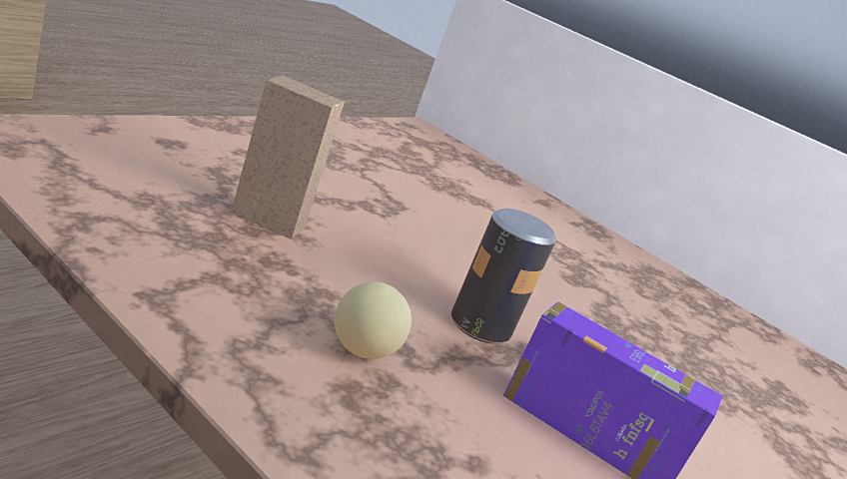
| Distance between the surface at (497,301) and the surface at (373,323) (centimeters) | 15.6 |
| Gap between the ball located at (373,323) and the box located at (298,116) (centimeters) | 15.8 |
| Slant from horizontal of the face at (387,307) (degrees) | 37 |
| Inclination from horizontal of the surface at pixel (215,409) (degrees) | 0 |
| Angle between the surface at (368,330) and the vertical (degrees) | 13 |
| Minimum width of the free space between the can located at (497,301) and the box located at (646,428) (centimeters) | 5.1 |
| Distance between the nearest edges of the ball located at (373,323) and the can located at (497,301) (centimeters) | 9.3 |
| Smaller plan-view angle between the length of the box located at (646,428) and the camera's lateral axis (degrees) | 31 |
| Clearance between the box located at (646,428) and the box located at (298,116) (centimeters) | 27.9 |
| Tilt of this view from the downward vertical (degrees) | 67 |
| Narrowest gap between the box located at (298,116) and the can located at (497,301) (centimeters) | 18.5 |
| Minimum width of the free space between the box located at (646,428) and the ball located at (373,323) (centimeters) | 9.9 |
